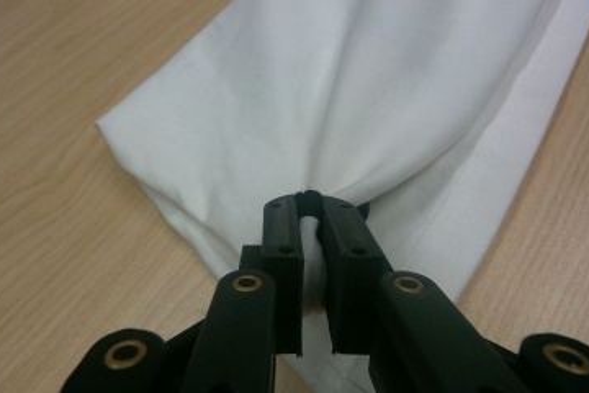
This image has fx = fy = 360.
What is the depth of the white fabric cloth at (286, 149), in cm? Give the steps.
True size ≈ 17.4 cm
Edges: (112, 149), (535, 149)
Size in the image = 535 − 112 = 423 px
Distance from the camera = focal length × true size / size in the image = 360 × 17.4 / 423 = 14.8 cm
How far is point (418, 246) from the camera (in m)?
0.098
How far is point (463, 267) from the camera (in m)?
0.096
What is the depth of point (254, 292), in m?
0.068
